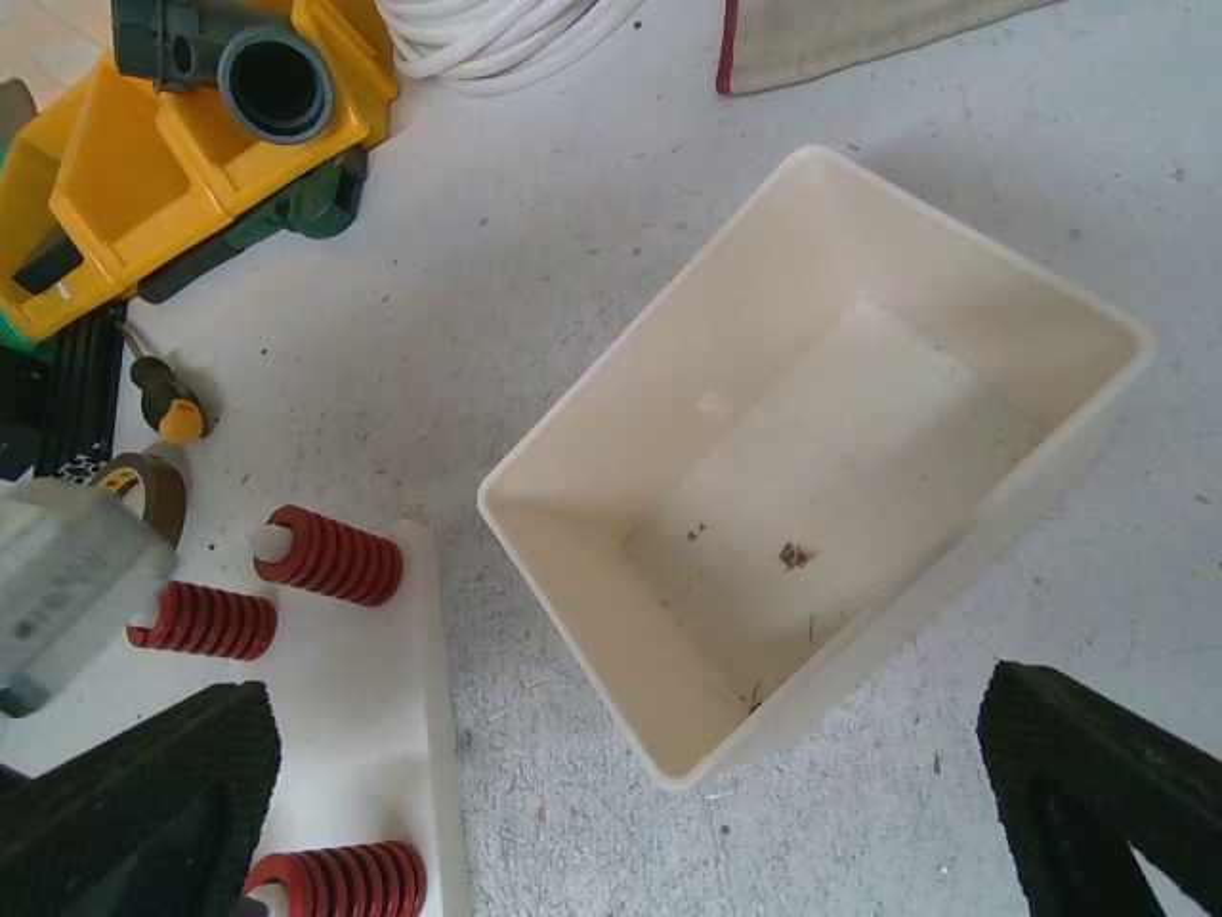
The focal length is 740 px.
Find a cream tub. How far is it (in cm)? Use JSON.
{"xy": [650, 421], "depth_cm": 24.4}
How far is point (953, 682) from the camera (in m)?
0.208
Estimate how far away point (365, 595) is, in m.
0.299
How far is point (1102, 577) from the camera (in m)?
0.199
